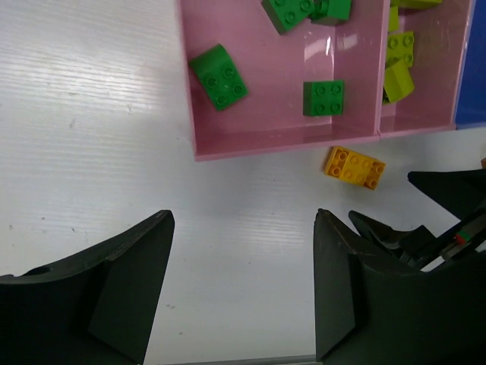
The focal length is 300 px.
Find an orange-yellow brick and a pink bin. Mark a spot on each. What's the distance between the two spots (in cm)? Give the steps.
Orange-yellow brick: pixel (353, 167), depth: about 30.8 cm
Pink bin: pixel (267, 122), depth: about 29.0 cm
Gap in the image plane: about 10.0 cm
Depth gap = 30.8 - 29.0 = 1.8 cm
Straight-line distance = sqrt(gap in the image plane^2 + depth gap^2) = sqrt(10.0^2 + 1.8^2) = 10.2 cm
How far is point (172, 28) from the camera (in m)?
0.25
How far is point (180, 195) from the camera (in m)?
0.29
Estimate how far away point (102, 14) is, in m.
0.24
